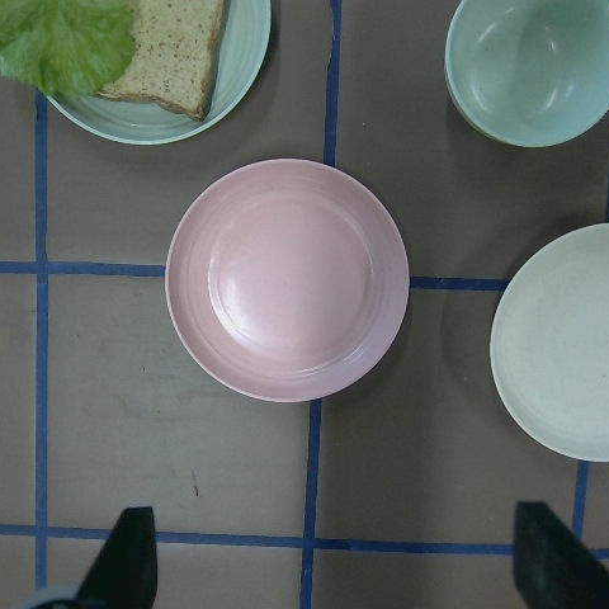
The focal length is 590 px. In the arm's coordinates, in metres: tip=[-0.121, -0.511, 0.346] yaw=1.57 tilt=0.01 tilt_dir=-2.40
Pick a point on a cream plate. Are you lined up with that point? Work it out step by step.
Cream plate: pixel (593, 339)
Where the gripper would land: (302, 333)
Gap right in the picture: about 0.250 m
Gap up in the picture: about -0.009 m
Picture right, in the arm's axes = (cos(yaw), sin(yaw)) = (cos(1.57), sin(1.57)) = (0.001, 1.000)
Picture up, in the arm's axes = (-sin(yaw), cos(yaw)) = (-1.000, 0.001)
Move = gap right * picture right + gap up * picture up = 0.250 * (0.001, 1.000) + (-0.009) * (-1.000, 0.001) = (0.009, 0.250) m
Goal = tip + move = (-0.121, -0.511) + (0.009, 0.250) = (-0.112, -0.261) m
Distance to move = sqrt(0.009^2 + 0.250^2) = 0.250 m
Lined up (within 0.02 m)? 0.250 >= 0.02, so no
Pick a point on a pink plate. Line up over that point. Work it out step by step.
Pink plate: pixel (287, 279)
Where the gripper would land: (302, 333)
Gap right in the picture: about -0.012 m
Gap up in the picture: about 0.046 m
Picture right, in the arm's axes = (cos(yaw), sin(yaw)) = (cos(1.57), sin(1.57)) = (0.001, 1.000)
Picture up, in the arm's axes = (-sin(yaw), cos(yaw)) = (-1.000, 0.001)
Move = gap right * picture right + gap up * picture up = -0.012 * (0.001, 1.000) + 0.046 * (-1.000, 0.001) = (-0.046, -0.012) m
Goal = tip + move = (-0.121, -0.511) + (-0.046, -0.012) = (-0.167, -0.523) m
Distance to move = sqrt((-0.046)^2 + (-0.012)^2) = 0.048 m
Lined up to begin with (within 0.02 m)? 0.048 >= 0.02, so no
